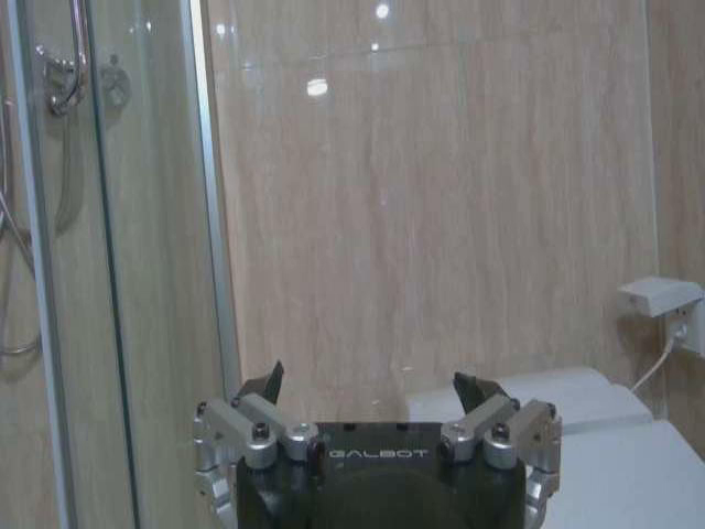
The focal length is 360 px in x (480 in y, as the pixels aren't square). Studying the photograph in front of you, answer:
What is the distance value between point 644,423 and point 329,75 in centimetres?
78.7

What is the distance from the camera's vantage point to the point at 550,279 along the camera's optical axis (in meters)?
0.872

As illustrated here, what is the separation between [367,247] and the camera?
85.0 centimetres

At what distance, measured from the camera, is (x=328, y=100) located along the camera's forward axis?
843mm

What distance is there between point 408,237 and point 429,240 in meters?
0.051

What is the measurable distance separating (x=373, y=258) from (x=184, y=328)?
419 mm

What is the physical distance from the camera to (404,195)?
85.2cm

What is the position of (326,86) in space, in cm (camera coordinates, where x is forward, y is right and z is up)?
(84.2, -6.5, 32.1)

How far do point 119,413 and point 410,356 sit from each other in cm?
58.4

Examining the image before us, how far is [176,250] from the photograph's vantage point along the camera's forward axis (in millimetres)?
682

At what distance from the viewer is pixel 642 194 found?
2.868 ft

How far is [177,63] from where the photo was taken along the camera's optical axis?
0.759 metres

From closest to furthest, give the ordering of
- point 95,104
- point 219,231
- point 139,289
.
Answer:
point 95,104 < point 139,289 < point 219,231

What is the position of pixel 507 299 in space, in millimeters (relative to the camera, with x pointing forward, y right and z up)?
(867, 371, -55)

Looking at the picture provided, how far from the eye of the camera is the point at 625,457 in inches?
20.98

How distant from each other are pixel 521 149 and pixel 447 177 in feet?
0.622

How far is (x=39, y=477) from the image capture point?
2.697 feet

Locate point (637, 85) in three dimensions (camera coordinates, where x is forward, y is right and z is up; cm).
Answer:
(86.6, 69.1, 33.5)

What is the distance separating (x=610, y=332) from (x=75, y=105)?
1097 millimetres

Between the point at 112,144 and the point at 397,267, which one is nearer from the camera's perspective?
the point at 112,144

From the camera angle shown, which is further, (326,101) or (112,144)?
(326,101)

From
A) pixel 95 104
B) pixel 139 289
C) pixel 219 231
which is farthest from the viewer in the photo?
pixel 219 231

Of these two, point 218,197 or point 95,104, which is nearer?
point 95,104
